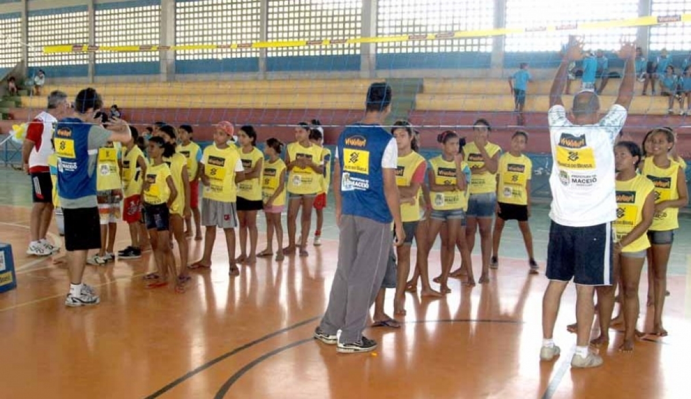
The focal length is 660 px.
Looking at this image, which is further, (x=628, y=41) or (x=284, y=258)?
(x=284, y=258)

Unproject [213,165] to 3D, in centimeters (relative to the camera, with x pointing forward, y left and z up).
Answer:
(668, 133, 34)

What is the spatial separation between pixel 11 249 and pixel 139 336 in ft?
6.61

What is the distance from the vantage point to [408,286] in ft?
20.5

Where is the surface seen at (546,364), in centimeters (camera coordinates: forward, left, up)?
(431, -131, -108)

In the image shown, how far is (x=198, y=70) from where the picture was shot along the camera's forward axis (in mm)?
20781

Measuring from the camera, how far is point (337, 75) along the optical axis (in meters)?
19.2

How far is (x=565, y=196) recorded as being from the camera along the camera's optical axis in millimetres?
4117

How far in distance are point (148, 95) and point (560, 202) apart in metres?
17.4

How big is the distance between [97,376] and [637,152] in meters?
3.77

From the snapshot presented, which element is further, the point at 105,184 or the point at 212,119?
the point at 212,119

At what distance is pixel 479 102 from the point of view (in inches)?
591

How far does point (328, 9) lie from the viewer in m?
19.3

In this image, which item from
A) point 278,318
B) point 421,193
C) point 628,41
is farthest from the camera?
point 421,193

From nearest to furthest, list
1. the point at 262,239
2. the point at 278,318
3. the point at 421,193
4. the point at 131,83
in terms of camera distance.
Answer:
the point at 278,318
the point at 421,193
the point at 262,239
the point at 131,83

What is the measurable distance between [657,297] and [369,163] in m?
2.43

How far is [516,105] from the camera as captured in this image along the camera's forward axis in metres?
13.9

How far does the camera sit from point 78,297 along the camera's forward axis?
18.0ft

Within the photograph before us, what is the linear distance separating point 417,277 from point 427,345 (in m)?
1.67

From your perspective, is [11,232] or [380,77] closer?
[11,232]

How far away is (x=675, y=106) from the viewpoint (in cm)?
1291

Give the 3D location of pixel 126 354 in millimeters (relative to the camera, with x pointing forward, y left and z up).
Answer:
(4348, 1442, -1021)

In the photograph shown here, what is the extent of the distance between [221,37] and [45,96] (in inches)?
232
